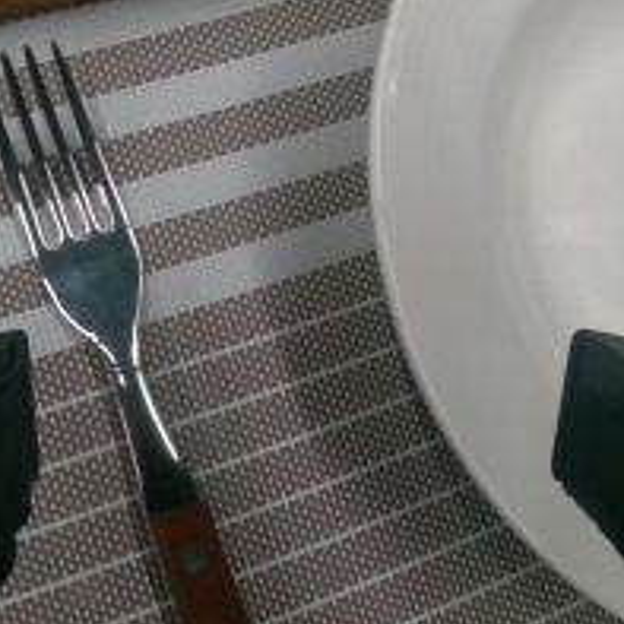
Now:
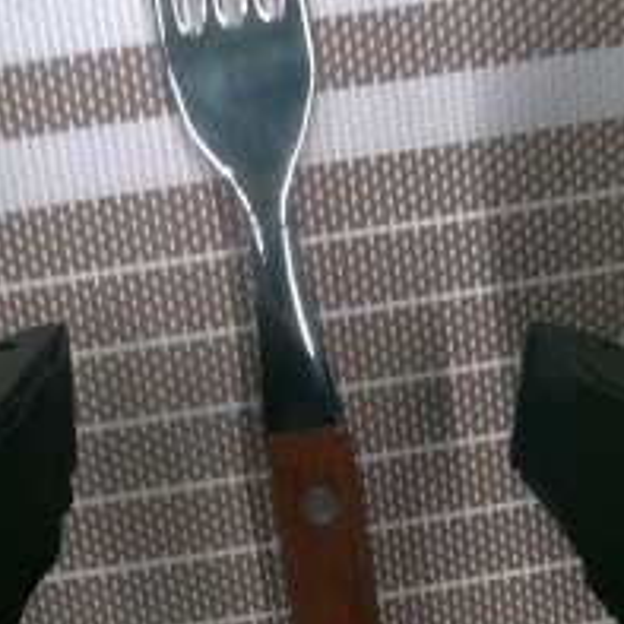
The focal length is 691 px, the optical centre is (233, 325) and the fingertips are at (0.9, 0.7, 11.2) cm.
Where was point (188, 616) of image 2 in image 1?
out of view
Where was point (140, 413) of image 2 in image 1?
[55, 519]
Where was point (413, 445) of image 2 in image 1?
[244, 511]
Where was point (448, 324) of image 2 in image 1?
[265, 414]
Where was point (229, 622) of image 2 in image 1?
out of view
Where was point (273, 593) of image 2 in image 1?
out of view
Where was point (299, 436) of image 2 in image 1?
[171, 513]
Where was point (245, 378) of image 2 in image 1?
[128, 478]
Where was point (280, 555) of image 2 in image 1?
[177, 608]
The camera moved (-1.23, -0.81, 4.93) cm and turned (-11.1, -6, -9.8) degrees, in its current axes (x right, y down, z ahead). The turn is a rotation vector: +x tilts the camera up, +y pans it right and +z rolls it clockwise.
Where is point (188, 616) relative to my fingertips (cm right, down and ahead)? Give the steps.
Match in image 1: out of view, so can't triangulate
Estimated depth ≈ 12.3 cm
Right of the camera = (x - centre x) · depth / focal length = (188 - 233) · 12.3 / 691 = -0.8 cm
Down from the camera = (y - centre y) · depth / focal length = (616 - 325) · 12.3 / 691 = 5.2 cm
Offset = (right, down, depth) - fingertips = (-0.8, 5.2, 12.3) - (0.9, 0.7, 11.2) = (-1.7, 4.5, 1.1) cm
Between the fingers? no
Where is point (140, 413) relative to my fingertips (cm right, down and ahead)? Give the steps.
Match in image 1: (55, 519)
Lens distortion: small
With the camera's turn undone = (55, 519) rotated by (11.1, 6, 9.8) degrees = (117, 353)
Shift in y = 353 - 413 = -60 px
Pixels from centre = 353 - 325 = 28 px
Depth = (focal length · move down - pixels from centre · move ahead) / shift = (691 · (-0.81) - 28 · 4.93) / (-60) = (-559.71 - 138.04) / (-60) = -697.75 / (-60) = 11.6 cm
Right of the camera = (x - centre x) · depth / focal length = (140 - 233) · 11.6 / 691 = -1.6 cm
Down from the camera = (y - centre y) · depth / focal length = (413 - 325) · 11.6 / 691 = 1.5 cm
Offset = (right, down, depth) - fingertips = (-1.6, 1.5, 11.6) - (0.9, 0.7, 11.2) = (-2.5, 0.8, 0.4) cm
Between the fingers? maybe
